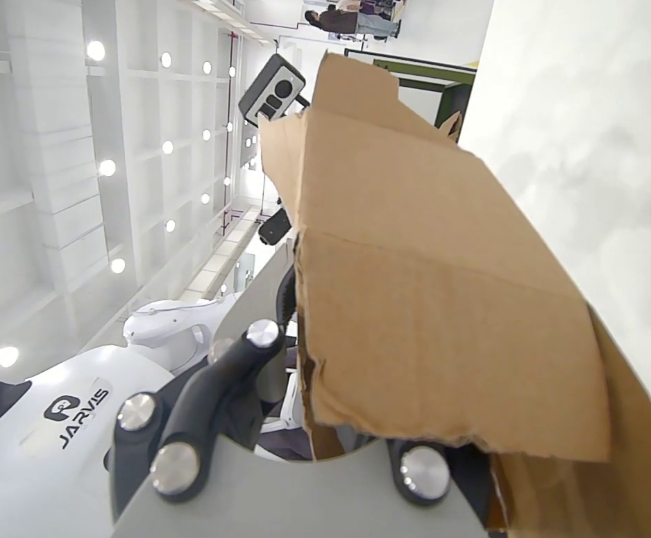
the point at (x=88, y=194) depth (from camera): 4.151 m
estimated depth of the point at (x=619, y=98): 0.279 m
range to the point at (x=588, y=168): 0.319 m
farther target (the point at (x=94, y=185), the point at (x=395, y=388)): the point at (x=94, y=185)
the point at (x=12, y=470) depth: 0.300 m
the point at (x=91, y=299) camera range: 4.483 m
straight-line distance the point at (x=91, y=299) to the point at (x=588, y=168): 5.497 m
